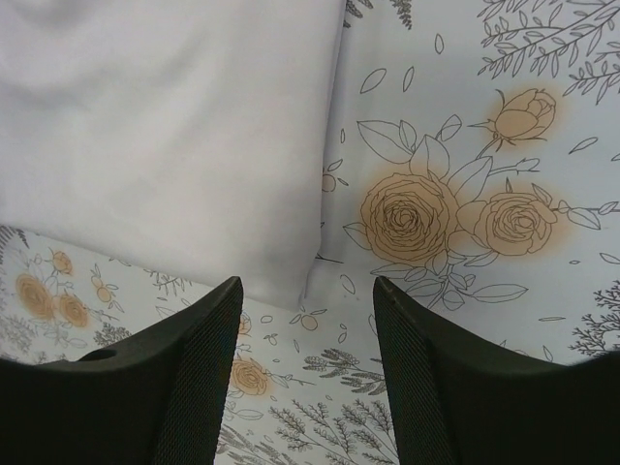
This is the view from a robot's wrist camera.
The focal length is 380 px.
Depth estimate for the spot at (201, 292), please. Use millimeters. 221mm
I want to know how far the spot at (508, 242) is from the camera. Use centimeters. 14.9cm
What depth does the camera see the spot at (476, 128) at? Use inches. 5.5in
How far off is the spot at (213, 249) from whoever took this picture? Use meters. 0.182m
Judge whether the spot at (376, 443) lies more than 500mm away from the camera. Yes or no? no
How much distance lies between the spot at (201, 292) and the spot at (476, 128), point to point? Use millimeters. 165mm
